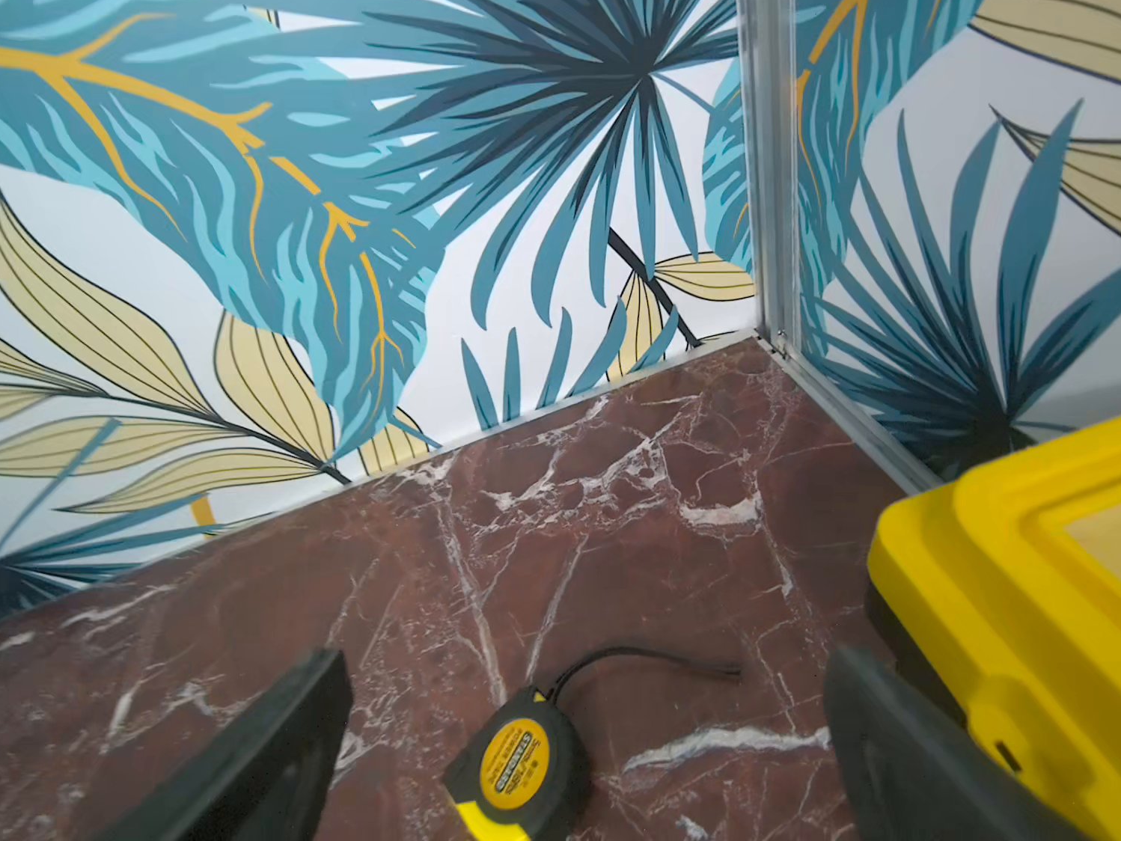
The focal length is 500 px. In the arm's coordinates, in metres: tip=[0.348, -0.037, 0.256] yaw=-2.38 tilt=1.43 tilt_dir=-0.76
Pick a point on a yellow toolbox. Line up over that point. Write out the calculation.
Yellow toolbox: at (1120, 604)
Spot straight below the gripper: below the picture
Gap right in the picture ≈ 0.134 m
Gap up in the picture ≈ 0.034 m
Picture right, in the arm's axes = (cos(yaw), sin(yaw)) = (cos(-2.38), sin(-2.38)) = (-0.724, -0.690)
Picture up, in the arm's axes = (-sin(yaw), cos(yaw)) = (0.690, -0.724)
Move = gap right * picture right + gap up * picture up = 0.134 * (-0.724, -0.690) + 0.034 * (0.690, -0.724) = (-0.074, -0.117) m
Goal = tip + move = (0.348, -0.037) + (-0.074, -0.117) = (0.274, -0.154) m
Distance to move = sqrt((-0.074)^2 + (-0.117)^2) = 0.138 m
Lined up before moving (within 0.02 m)? 0.138 >= 0.02, so no
